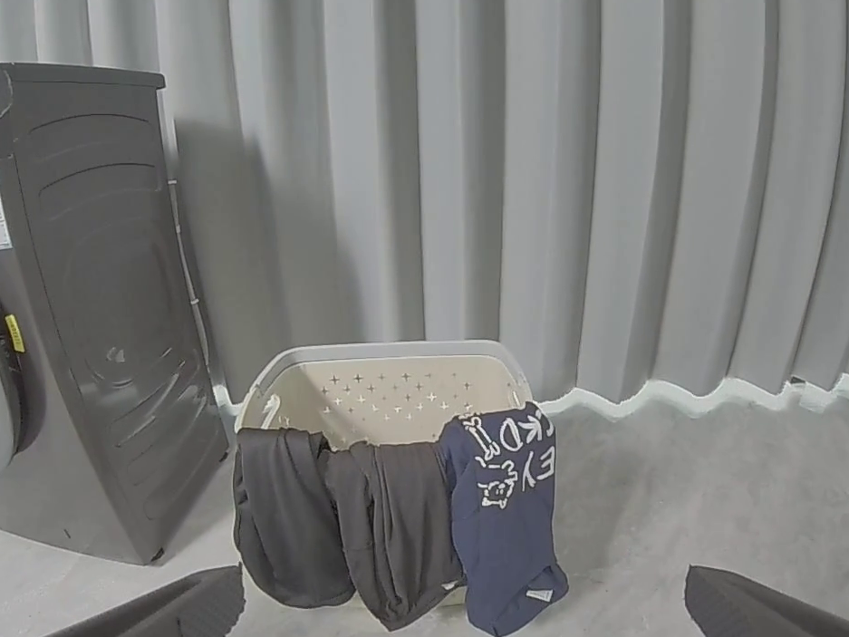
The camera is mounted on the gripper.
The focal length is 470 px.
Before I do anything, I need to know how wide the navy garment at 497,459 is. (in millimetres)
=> 125
